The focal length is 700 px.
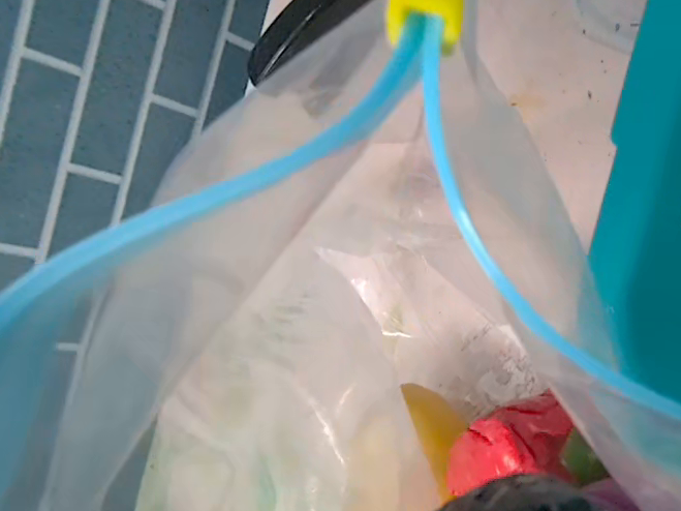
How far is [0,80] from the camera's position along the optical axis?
55.4 centimetres

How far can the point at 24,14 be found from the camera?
55.3 cm

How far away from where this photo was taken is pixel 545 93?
322 mm

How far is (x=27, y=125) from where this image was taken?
56.8 cm

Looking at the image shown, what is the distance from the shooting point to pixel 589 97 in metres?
0.299

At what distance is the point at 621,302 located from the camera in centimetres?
15.0

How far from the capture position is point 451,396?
33.8 cm
